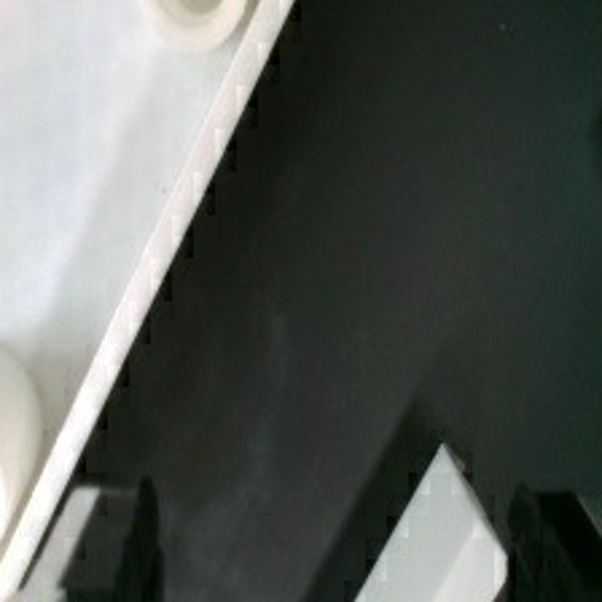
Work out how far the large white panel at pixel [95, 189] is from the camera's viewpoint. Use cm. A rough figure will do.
14
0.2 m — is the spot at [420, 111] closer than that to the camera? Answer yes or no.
yes
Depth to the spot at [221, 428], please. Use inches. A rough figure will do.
6
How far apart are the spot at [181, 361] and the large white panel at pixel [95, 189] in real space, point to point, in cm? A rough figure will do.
4
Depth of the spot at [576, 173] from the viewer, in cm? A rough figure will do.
17
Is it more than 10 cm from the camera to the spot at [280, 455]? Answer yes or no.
yes
